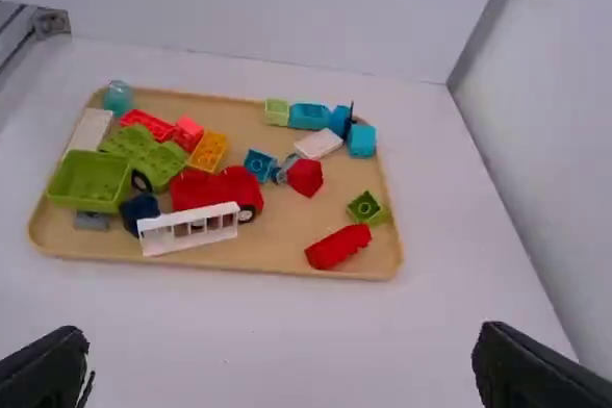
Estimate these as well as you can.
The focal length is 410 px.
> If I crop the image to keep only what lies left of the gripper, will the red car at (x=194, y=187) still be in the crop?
Yes.
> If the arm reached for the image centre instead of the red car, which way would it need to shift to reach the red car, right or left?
Left.
